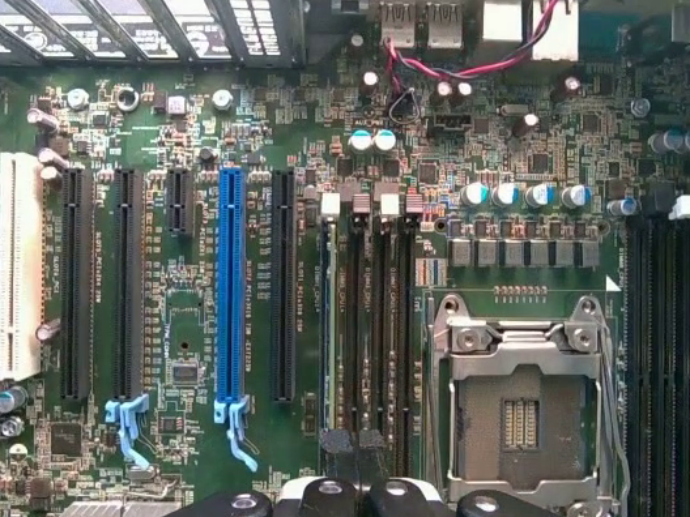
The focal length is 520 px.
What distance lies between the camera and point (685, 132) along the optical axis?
8.54 inches

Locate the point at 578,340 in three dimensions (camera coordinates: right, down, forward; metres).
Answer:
(0.093, 0.033, 0.208)

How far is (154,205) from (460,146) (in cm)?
12.7

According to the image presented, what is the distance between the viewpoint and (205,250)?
8.17 inches

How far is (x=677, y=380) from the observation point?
8.44 inches

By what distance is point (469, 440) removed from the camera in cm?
21.0

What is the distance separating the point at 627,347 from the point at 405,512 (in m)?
0.165

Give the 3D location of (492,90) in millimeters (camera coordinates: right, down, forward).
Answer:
(61, -69, 212)

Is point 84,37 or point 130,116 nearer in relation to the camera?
point 84,37

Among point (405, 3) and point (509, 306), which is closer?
point (405, 3)

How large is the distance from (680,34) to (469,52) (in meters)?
0.076

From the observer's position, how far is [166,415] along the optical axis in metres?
0.207

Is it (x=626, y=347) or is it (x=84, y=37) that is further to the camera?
(x=626, y=347)

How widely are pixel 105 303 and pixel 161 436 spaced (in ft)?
0.193

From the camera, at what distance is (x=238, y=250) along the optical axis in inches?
7.91

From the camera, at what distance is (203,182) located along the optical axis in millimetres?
207

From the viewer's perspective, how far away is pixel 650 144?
0.706 feet
